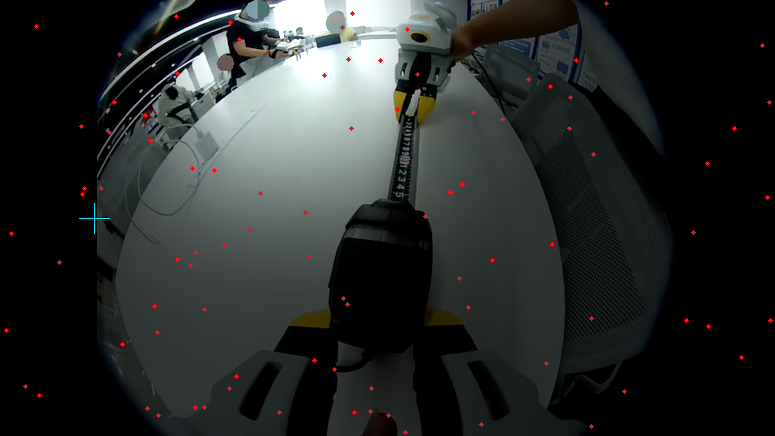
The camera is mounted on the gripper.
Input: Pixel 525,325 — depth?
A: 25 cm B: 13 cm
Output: B
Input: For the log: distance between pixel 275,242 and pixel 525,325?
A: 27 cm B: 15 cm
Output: A
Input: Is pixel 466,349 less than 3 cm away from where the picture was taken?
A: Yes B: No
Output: B
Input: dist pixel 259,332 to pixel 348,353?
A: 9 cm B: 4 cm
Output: A
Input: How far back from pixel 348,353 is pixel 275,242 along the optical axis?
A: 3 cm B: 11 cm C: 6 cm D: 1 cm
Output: C
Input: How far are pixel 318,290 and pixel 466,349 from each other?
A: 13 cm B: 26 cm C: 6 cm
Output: A
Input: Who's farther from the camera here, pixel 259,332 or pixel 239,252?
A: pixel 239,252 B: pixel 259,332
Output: A
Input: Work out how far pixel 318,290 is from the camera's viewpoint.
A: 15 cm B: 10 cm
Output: A
